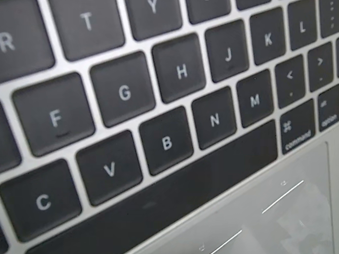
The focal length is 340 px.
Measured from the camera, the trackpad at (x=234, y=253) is 5.2 inches away.
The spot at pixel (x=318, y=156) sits 5.9 inches from the camera.
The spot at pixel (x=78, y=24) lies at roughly 3.4 inches from the camera.
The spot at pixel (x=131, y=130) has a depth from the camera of 3.9 inches.
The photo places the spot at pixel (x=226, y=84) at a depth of 4.5 inches.
